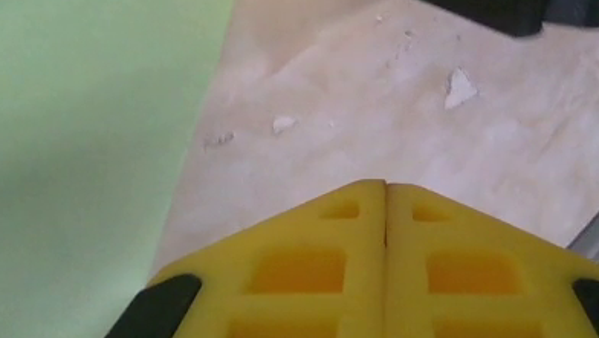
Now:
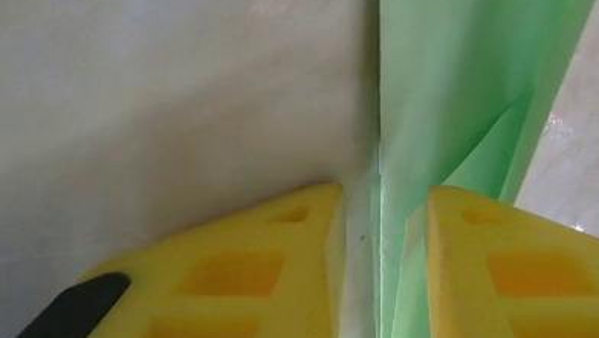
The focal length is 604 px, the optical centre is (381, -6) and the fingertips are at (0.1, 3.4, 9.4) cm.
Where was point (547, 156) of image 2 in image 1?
[304, 147]
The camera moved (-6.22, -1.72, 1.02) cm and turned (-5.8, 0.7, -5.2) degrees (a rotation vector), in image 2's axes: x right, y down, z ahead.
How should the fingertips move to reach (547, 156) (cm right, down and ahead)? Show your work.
In image 1: (304, 147)
Lens distortion: small
Without the rotation = (304, 147) rotated by (5.8, -0.7, 5.2) degrees = (287, 76)
Shift in x = 287 - 547 = -260 px
Pixels from centre = 287 - 381 = -94 px
Depth = (focal length · move right - pixels from centre · move ahead) / shift = (604 · (-6.22) - (-94) · 1.02) / (-260) = (-3756.88 - (-95.88)) / (-260) = -3661 / (-260) = 14.1 cm
Right of the camera = (x - centre x) · depth / focal length = (547 - 381) · 14.1 / 604 = 3.9 cm
Down from the camera = (y - centre y) · depth / focal length = (156 - (-6)) · 14.1 / 604 = 3.8 cm
Offset = (right, down, depth) - fingertips = (3.9, 3.8, 14.1) - (0.1, 3.4, 9.4) = (3.8, 0.4, 4.7) cm
Is that point where the fingertips would close? no
